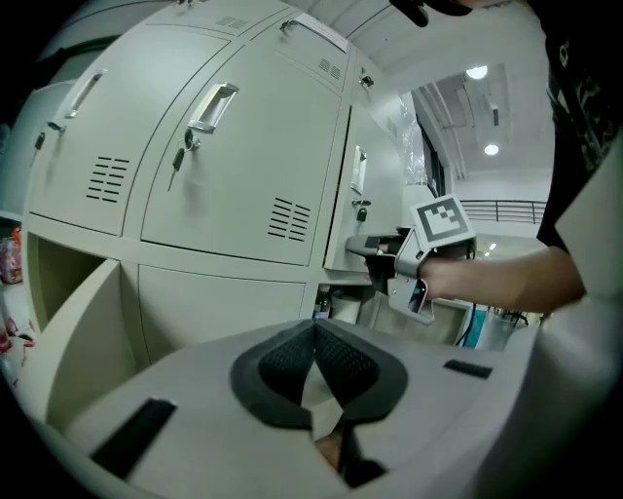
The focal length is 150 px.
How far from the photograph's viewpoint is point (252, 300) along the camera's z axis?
0.213 m

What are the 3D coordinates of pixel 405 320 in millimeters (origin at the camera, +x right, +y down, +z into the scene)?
(271, 209, 355)

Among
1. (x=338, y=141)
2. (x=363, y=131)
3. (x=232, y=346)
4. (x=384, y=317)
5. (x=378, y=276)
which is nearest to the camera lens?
(x=232, y=346)

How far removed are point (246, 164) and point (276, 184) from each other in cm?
5.5

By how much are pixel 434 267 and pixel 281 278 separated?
221 millimetres

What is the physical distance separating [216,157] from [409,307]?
0.325 m

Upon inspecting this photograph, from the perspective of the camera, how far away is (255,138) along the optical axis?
18.8cm

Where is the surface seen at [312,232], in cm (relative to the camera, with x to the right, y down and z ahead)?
(0.3, -2.8, 26.2)

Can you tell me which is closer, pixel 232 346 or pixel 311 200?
pixel 232 346

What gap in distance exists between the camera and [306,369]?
88 millimetres

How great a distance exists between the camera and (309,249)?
0.261m

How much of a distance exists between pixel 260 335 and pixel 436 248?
0.192m

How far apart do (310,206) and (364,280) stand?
0.779ft

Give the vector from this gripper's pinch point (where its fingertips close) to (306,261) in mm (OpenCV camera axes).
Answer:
(-17, -29, 150)

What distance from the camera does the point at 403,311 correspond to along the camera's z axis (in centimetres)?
16.0

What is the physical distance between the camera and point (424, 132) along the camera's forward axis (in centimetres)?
281.1

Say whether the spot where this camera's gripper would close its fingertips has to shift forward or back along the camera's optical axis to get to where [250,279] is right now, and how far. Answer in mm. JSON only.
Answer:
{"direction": "forward", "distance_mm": 100}

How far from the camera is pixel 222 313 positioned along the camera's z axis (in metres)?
0.188

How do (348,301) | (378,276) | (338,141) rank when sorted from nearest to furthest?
(378,276), (338,141), (348,301)

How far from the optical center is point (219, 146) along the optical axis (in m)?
0.163

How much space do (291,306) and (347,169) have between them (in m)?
0.291

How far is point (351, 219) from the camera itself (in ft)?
0.960

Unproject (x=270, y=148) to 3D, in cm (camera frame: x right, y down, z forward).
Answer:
(-6.5, -15.8, 20.3)

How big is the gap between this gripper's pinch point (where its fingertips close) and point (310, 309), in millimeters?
178

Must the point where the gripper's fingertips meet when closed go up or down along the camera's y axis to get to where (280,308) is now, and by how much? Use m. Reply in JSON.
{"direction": "down", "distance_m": 0.052}

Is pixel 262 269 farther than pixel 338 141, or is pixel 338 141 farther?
pixel 338 141

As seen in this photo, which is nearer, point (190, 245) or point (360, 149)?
point (190, 245)
